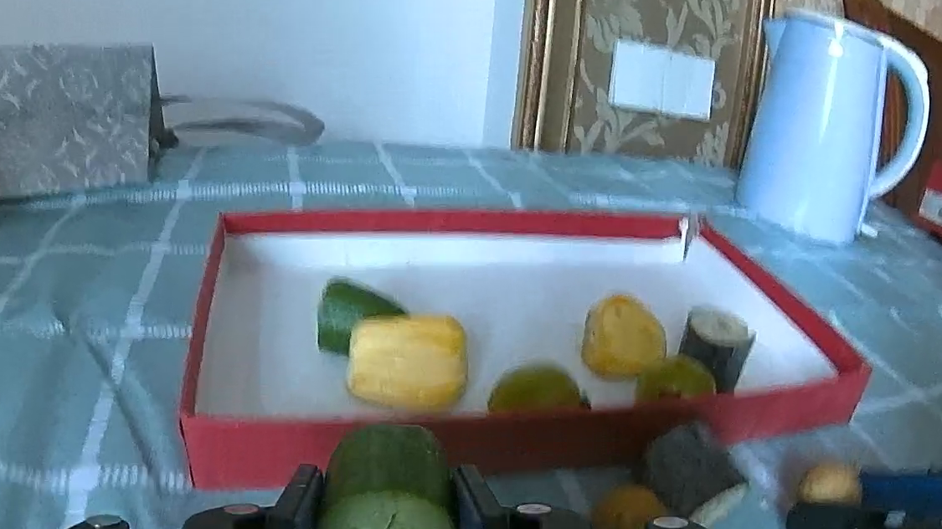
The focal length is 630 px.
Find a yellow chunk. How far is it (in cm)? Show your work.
Position in the image: (409, 363)
Opposite edges: (348, 362), (466, 362)
Span in pixels = 466 − 348 = 118 px
Physical span ≈ 4.7 cm
Depth = focal length × physical span / span in pixels = 630 × 4.7 / 118 = 25.1 cm
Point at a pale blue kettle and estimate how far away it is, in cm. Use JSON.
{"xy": [809, 171], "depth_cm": 52.1}
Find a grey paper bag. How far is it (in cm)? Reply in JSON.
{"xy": [32, 118], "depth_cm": 43.5}
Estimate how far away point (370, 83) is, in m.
0.78
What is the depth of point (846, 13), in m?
0.79
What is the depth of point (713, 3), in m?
0.71
